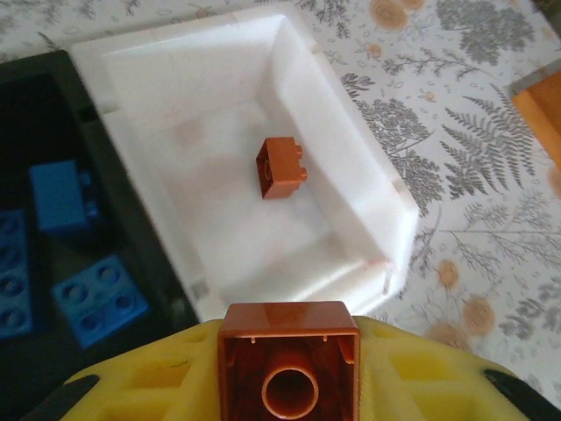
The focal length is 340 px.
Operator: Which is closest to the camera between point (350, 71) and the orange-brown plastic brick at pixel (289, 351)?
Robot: Between point (350, 71) and the orange-brown plastic brick at pixel (289, 351), the lens is nearest to the orange-brown plastic brick at pixel (289, 351).
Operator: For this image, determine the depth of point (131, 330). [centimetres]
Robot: Point (131, 330) sits 19.2 centimetres from the camera.
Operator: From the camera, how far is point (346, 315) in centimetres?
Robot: The range from the camera to point (346, 315) is 8.4 centimetres.
